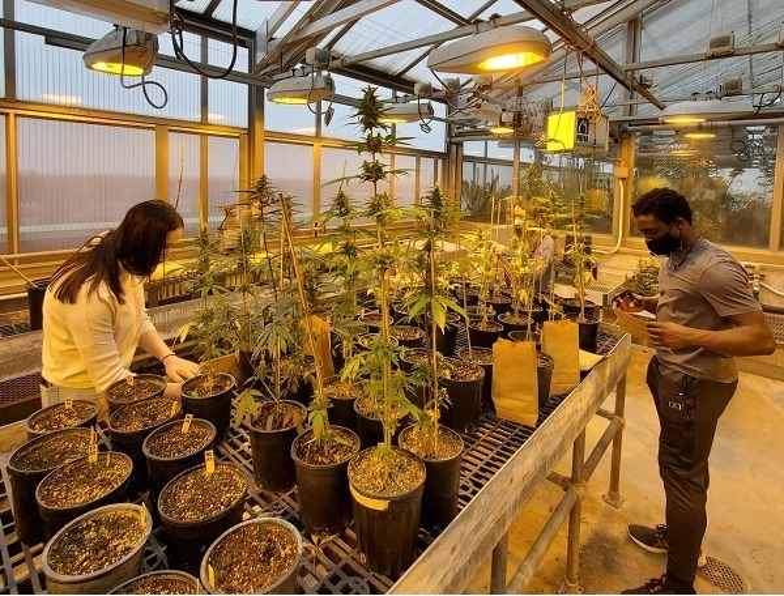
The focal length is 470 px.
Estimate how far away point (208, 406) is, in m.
1.491
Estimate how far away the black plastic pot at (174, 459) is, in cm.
117.8
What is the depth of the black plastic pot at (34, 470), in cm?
104.5
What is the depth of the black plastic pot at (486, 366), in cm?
188.8
